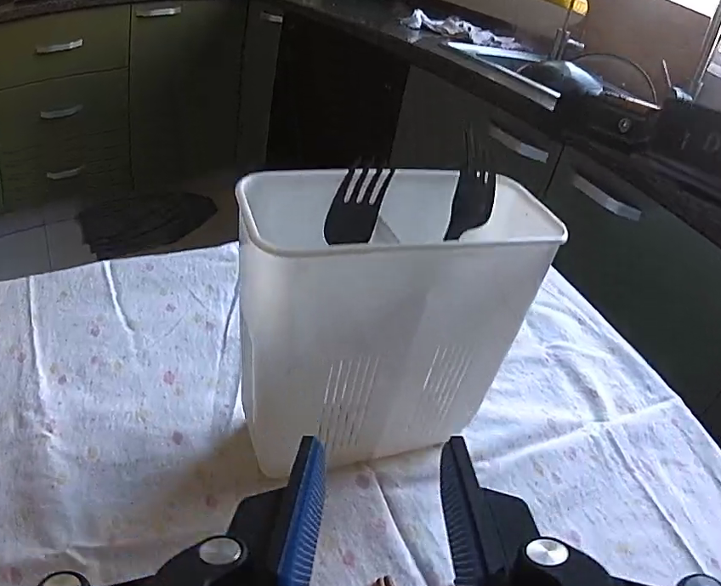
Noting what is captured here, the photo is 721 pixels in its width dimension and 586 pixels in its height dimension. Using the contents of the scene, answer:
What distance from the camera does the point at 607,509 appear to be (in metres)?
0.294

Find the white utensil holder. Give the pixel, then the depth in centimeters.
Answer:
(395, 315), 22.0 centimeters

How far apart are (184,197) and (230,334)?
164.2cm

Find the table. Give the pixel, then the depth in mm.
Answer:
(64, 365), 317 mm

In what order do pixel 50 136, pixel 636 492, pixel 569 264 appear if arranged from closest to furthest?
1. pixel 636 492
2. pixel 569 264
3. pixel 50 136

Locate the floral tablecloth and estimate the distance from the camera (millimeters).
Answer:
(598, 383), 389 millimeters

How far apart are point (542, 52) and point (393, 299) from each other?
4.253 ft

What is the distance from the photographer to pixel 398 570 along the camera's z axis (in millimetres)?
248

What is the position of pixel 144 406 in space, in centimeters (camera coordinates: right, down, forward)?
(-13.6, 6.9, 30.5)

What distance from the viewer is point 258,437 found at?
0.257 meters

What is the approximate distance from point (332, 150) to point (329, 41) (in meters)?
0.286

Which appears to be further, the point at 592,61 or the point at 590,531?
the point at 592,61

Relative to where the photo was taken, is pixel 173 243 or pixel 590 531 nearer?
pixel 590 531

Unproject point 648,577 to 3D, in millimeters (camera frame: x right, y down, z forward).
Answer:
(178, 174, 253)

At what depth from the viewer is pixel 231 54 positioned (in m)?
1.642

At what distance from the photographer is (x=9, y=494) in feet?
0.768

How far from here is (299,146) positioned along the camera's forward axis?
147.4cm

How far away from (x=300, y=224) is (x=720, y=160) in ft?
0.594

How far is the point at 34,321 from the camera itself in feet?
1.121

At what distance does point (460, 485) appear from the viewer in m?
0.099
